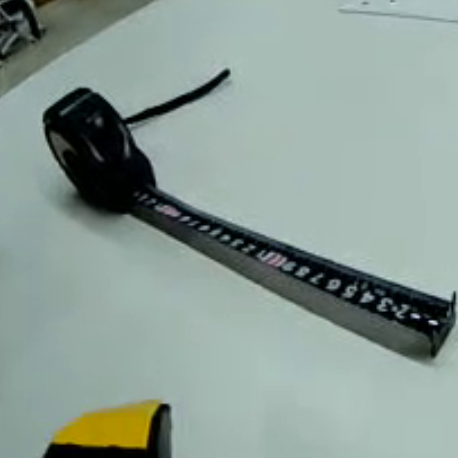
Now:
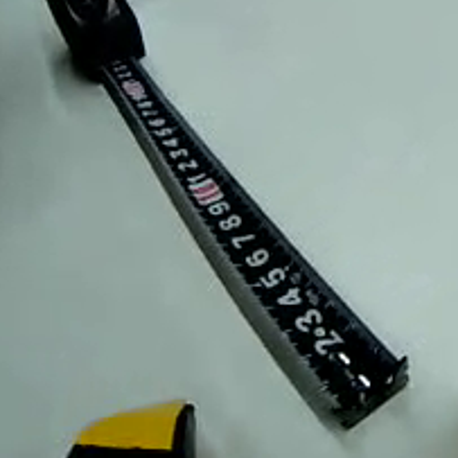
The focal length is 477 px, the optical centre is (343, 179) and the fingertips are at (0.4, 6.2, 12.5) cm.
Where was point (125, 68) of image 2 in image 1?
[147, 196]
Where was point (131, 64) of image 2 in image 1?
[151, 192]
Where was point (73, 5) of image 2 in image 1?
[97, 148]
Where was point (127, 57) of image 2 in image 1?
[145, 187]
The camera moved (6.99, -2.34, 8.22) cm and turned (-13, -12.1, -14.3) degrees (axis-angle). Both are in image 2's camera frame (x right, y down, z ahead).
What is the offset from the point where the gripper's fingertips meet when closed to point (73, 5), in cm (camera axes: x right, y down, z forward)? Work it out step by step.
Match in image 1: (97, 148)
Lens distortion: too large to triangulate
Estimated depth ≈ 23.7 cm
Right of the camera ≈ -16.0 cm
Down from the camera ≈ -10.3 cm
Offset = (right, down, depth) - fingertips = (-16.0, -10.3, 23.7) - (0.4, 6.2, 12.5) = (-16.4, -16.5, 11.2) cm
Would closing now pinch that exact spot? no
